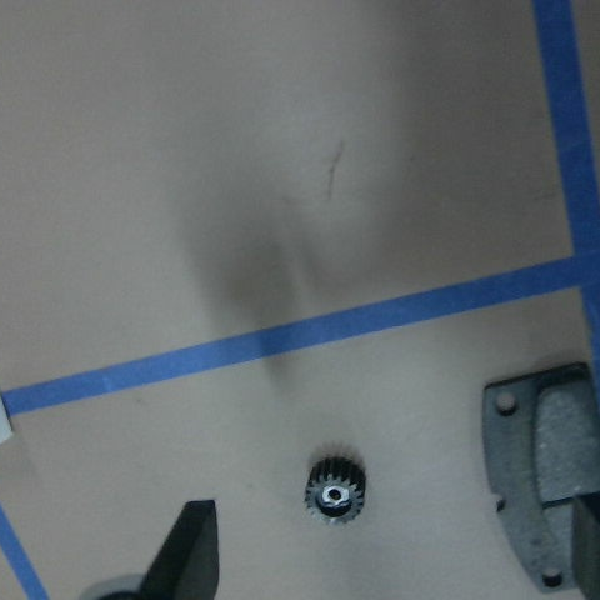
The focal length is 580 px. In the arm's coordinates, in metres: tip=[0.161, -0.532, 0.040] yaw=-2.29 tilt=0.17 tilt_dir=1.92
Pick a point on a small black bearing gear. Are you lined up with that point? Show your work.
Small black bearing gear: pixel (335, 486)
Where the gripper would land: (392, 429)
Offset right in the picture ≈ -0.020 m
Offset up in the picture ≈ -0.020 m
Picture right, in the arm's axes = (cos(yaw), sin(yaw)) = (cos(-2.29), sin(-2.29)) = (-0.659, -0.752)
Picture up, in the arm's axes = (-sin(yaw), cos(yaw)) = (0.752, -0.659)
Move = offset right × picture right + offset up × picture up = -0.020 × (-0.659, -0.752) + (-0.020) × (0.752, -0.659) = (-0.002, 0.028) m
New position = tip + move = (0.161, -0.532) + (-0.002, 0.028) = (0.159, -0.504) m
Distance to move = √((-0.002)² + 0.028²) = 0.028 m
Lined up (within 0.02 m)? 0.028 ≥ 0.02, so no
